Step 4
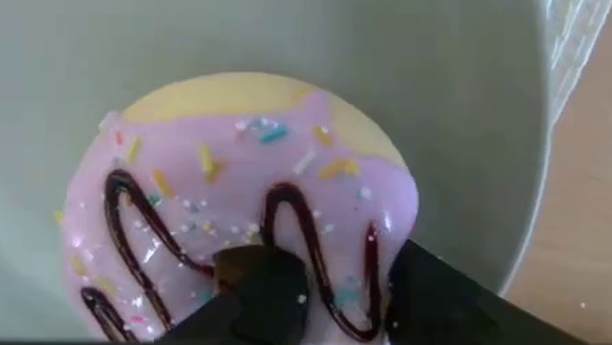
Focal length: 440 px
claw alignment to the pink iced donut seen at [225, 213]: left by 26 mm / up by 18 mm
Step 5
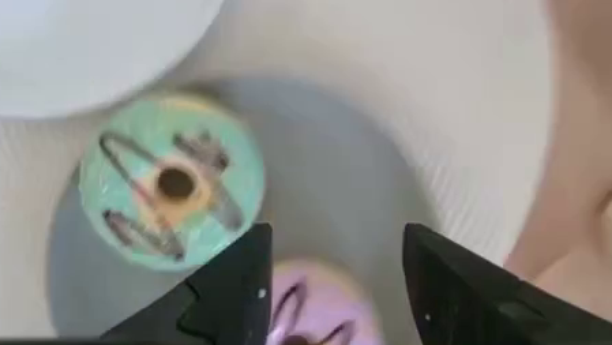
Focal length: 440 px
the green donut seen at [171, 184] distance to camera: 198 mm
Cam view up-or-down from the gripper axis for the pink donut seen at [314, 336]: down
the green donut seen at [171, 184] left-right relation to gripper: left
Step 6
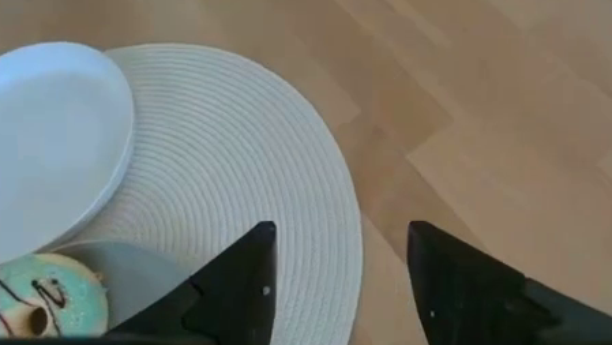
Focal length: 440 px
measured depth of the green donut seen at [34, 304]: 269 mm
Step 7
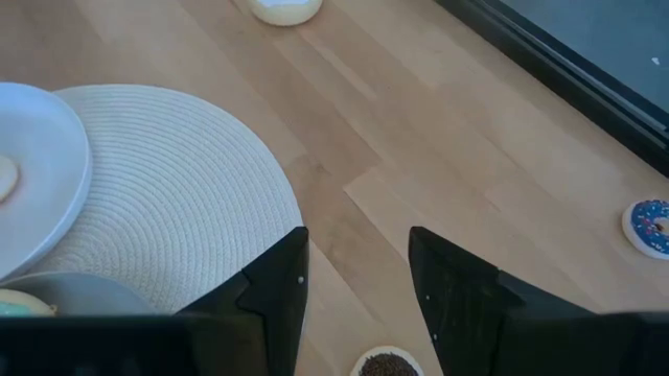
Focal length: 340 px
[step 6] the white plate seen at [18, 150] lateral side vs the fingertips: left
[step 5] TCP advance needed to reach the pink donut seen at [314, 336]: 73 mm
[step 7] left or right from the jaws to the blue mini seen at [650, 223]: right
